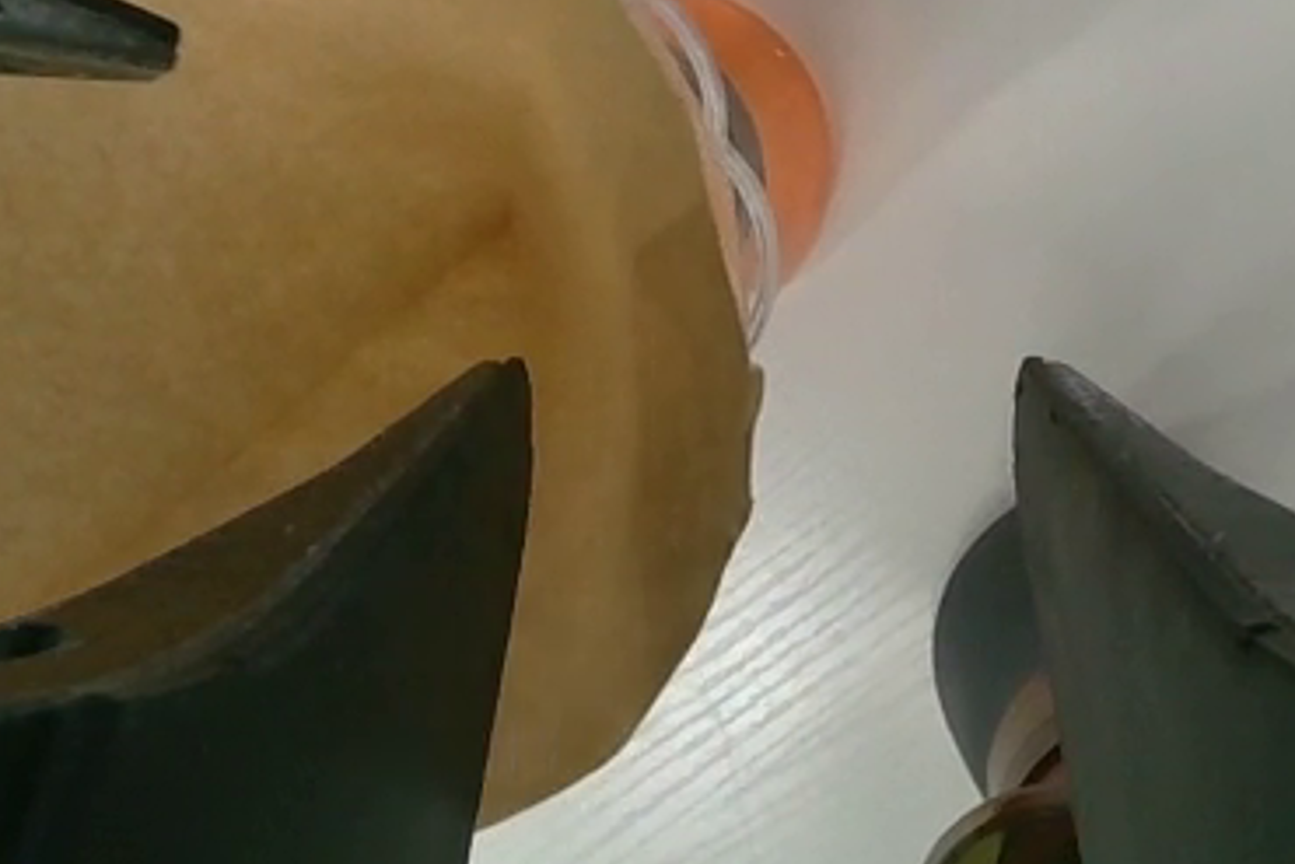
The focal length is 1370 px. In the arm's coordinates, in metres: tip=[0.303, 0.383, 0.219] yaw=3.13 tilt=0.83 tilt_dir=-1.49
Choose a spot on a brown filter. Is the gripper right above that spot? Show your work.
Brown filter: at (57, 327)
Where the gripper would land: (859, 246)
Error right in the image ~ -0.080 m
Error up in the image ~ 0.006 m, ignoring height (the point only appears below the landing spot because of the viewpoint)
Image right, in the arm's axes = (cos(yaw), sin(yaw)) = (cos(3.13), sin(3.13)) = (-1.000, 0.012)
Image up, in the arm's axes = (-sin(yaw), cos(yaw)) = (-0.012, -1.000)
Move = error right * image right + error up * image up = -0.080 * (-1.000, 0.012) + 0.006 * (-0.012, -1.000) = (0.080, -0.007) m
Goal = tip + move = (0.303, 0.383) + (0.080, -0.007) = (0.383, 0.376) m
Length of the move = sqrt(0.080**2 + (-0.007)**2) = 0.080 m
Lined up (within 0.02 m)? 0.080 >= 0.02, so no
